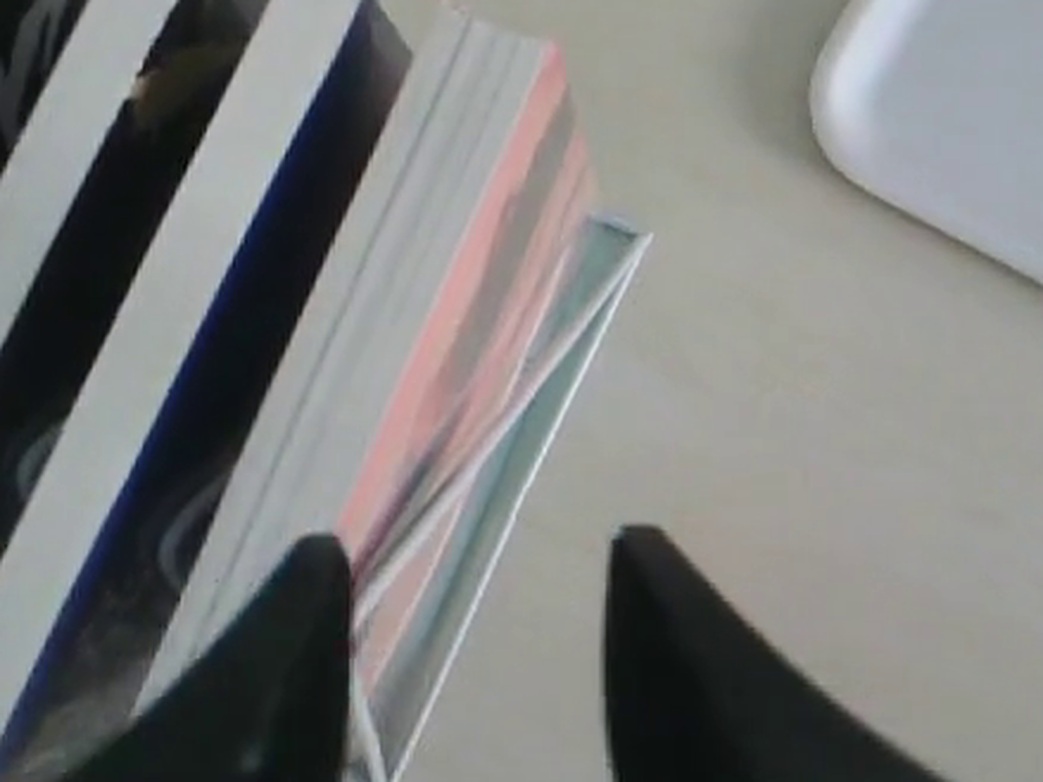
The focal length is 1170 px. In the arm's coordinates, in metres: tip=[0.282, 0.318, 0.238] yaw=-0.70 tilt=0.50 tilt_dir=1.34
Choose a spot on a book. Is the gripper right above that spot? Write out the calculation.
Book: at (112, 134)
Spot straight below the gripper: (652, 485)
Offset right in the image ~ -0.062 m
Offset up in the image ~ 0.060 m
Image right, in the arm's axes = (cos(yaw), sin(yaw)) = (cos(-0.70), sin(-0.70)) = (0.765, -0.644)
Image up, in the arm's axes = (-sin(yaw), cos(yaw)) = (0.644, 0.765)
Move = offset right * image right + offset up * image up = -0.062 * (0.765, -0.644) + 0.060 * (0.644, 0.765) = (-0.009, 0.086) m
New position = tip + move = (0.282, 0.318) + (-0.009, 0.086) = (0.273, 0.404) m
Distance to move = sqrt((-0.009)**2 + 0.086**2) = 0.086 m
Lined up (within 0.02 m)? 0.086 >= 0.02, so no
